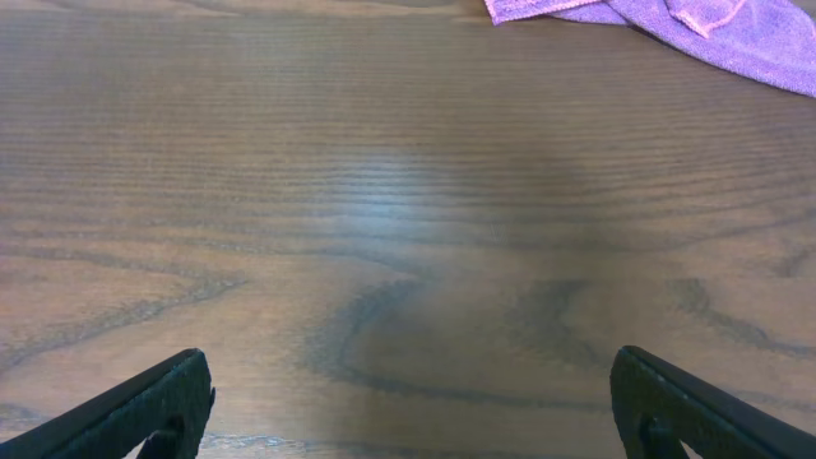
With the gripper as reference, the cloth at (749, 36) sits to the right.
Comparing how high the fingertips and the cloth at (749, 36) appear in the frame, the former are lower.
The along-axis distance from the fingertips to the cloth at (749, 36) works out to 0.22 m.
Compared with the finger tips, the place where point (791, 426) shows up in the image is lower.
